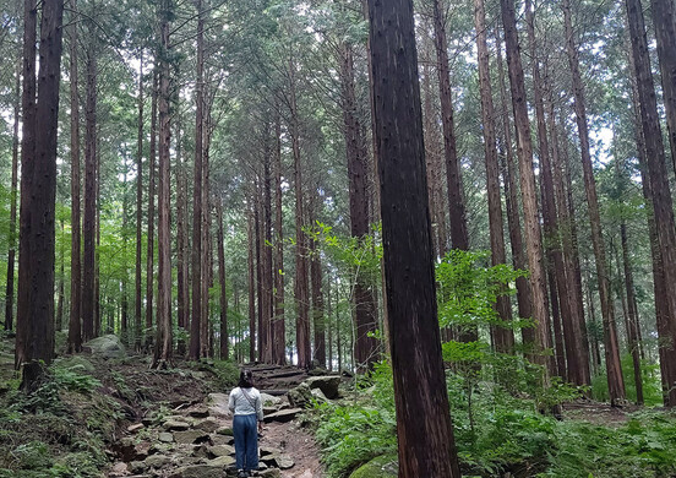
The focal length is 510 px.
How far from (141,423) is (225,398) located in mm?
3501

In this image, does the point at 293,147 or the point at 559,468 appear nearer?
the point at 559,468

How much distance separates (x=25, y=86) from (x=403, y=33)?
10.4 metres

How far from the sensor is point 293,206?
32054mm

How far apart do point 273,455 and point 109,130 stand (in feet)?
69.5

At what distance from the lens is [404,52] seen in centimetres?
426

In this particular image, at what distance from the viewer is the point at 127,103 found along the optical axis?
20.3 m

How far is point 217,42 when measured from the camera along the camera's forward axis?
63.5ft

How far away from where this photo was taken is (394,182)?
13.3ft

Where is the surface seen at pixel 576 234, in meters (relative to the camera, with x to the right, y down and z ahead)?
(9.03, -0.10, 20.62)

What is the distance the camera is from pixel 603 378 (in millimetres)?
21764

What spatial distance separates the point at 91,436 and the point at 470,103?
20.7m

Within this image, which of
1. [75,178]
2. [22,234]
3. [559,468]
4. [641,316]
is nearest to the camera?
[559,468]

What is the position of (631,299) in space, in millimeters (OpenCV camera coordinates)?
(13415, 2865, 24831)

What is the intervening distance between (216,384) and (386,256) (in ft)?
47.0

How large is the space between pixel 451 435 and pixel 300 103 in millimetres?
21812

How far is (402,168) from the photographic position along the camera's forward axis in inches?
160

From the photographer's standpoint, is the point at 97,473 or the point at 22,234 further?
the point at 22,234

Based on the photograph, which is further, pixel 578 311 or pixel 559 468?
pixel 578 311

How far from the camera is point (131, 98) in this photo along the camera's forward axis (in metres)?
20.3

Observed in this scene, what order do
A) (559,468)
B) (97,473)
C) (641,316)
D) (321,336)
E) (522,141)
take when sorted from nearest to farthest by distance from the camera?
(559,468) → (97,473) → (522,141) → (321,336) → (641,316)

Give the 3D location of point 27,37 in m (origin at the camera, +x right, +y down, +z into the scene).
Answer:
(-6.92, -4.48, 11.24)

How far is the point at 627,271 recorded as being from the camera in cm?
2312
